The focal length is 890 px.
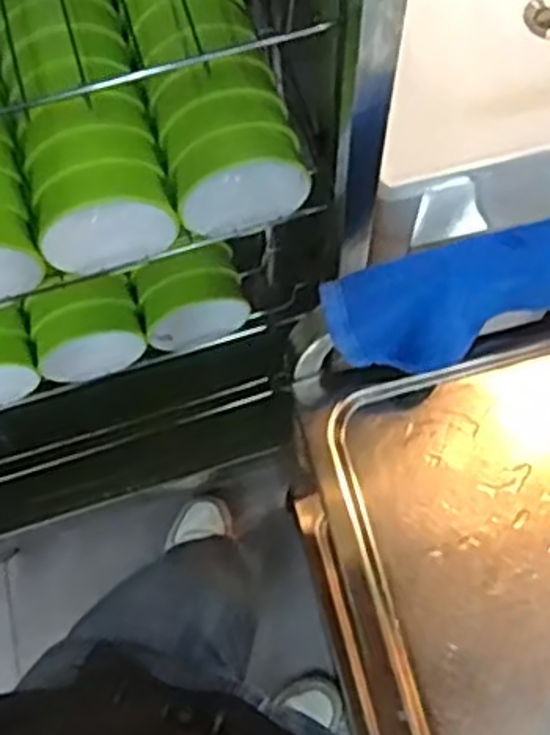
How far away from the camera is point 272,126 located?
0.69 metres

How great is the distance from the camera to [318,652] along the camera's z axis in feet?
4.43

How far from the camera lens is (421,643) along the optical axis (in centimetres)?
69.1

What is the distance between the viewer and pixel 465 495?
0.72 metres

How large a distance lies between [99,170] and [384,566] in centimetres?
38.0

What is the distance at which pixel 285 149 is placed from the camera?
699 mm

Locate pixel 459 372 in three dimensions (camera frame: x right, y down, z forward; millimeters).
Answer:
(157, 4, 754)

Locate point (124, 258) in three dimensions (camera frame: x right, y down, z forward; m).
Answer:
(-0.122, -0.090, 0.725)

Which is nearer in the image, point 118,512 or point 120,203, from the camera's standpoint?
point 120,203

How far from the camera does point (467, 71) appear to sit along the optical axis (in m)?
1.04

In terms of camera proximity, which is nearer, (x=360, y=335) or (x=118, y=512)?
(x=360, y=335)

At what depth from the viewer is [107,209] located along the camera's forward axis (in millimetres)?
717

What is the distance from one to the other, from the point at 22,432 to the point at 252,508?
381 mm

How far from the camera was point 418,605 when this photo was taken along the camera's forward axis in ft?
2.29

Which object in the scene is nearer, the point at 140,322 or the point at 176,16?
the point at 176,16

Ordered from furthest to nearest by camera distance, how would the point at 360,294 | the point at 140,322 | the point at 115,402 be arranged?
1. the point at 115,402
2. the point at 140,322
3. the point at 360,294

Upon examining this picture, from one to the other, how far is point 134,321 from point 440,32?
49.6 centimetres

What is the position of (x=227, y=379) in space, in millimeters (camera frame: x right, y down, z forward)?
(-65, 14, 1232)

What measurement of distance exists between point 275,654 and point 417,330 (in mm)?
848

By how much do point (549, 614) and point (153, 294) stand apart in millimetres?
465

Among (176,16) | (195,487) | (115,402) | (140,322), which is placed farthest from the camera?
(195,487)

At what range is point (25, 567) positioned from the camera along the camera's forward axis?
136.0 centimetres

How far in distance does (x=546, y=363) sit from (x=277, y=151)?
0.943ft
